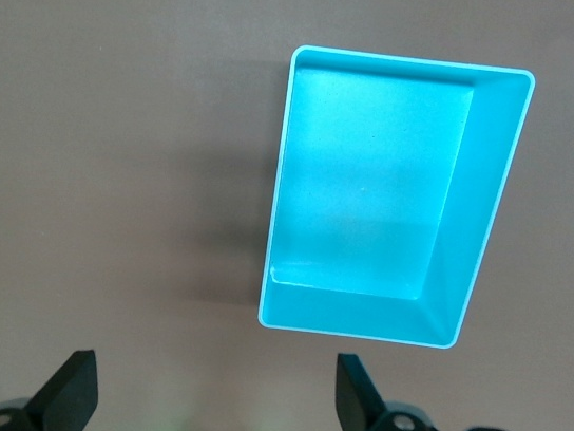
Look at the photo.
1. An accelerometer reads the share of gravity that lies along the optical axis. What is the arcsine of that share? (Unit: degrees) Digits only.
72
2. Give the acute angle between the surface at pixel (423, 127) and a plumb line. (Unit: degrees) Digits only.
89
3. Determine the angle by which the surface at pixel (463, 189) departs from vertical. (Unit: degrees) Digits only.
4
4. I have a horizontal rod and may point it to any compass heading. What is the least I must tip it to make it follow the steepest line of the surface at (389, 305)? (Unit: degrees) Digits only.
85
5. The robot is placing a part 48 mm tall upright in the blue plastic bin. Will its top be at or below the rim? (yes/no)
yes
